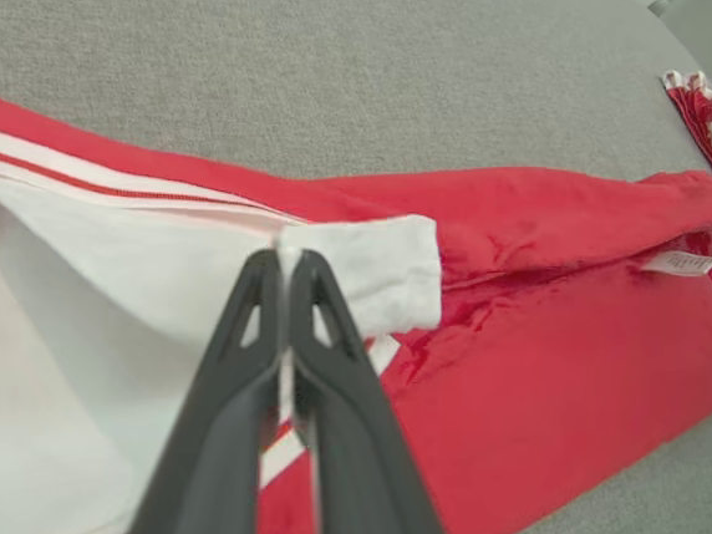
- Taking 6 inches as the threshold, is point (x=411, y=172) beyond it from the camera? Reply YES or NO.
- YES
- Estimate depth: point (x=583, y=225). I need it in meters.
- About 0.295 meters
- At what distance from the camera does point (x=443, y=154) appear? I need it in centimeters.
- About 31.9 centimeters
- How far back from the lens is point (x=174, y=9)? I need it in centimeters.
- About 26.3 centimeters
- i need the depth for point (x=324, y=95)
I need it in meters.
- About 0.290 meters
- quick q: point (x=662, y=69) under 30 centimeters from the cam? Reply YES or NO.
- NO
